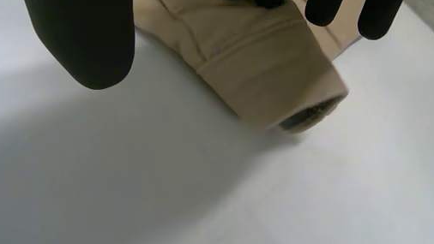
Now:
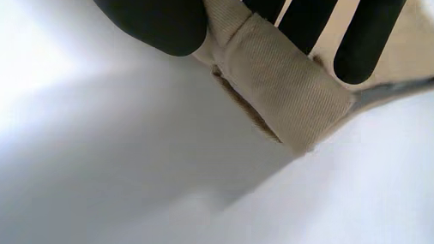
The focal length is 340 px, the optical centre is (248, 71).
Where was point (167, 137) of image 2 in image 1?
[118, 153]
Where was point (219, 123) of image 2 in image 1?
[191, 127]
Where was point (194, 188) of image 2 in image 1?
[168, 224]
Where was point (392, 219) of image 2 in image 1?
[418, 223]
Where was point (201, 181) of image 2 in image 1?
[177, 212]
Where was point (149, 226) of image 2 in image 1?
out of view
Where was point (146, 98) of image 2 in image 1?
[79, 99]
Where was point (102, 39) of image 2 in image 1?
[3, 23]
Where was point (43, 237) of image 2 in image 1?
out of view
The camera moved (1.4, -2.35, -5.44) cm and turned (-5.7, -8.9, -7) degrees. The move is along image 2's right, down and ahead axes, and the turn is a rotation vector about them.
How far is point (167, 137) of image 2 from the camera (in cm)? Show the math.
Same point in image 1: (118, 153)
Lens distortion: small
With the camera's turn undone = (118, 153) rotated by (5.7, 8.9, 7) degrees = (171, 103)
Parallax in y = 103 - 137 = -34 px
Pixels from centre = 103 - 71 = 32 px
Depth = (focal length * move down - pixels from centre * move ahead) / parallax = (340 * (-2.35) - 32 * (-5.44)) / (-34) = (-799 - (-174.08)) / (-34) = -624.92 / (-34) = 18.4 cm
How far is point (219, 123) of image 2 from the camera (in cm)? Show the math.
Same point in image 1: (191, 127)
Lens distortion: small
With the camera's turn undone = (191, 127) rotated by (5.7, 8.9, 7) degrees = (240, 88)
Parallax in y = 88 - 123 = -35 px
Pixels from centre = 88 - 71 = 17 px
Depth = (focal length * move down - pixels from centre * move ahead) / parallax = (340 * (-2.35) - 17 * (-5.44)) / (-35) = (-799 - (-92.48)) / (-35) = -706.52 / (-35) = 20.2 cm
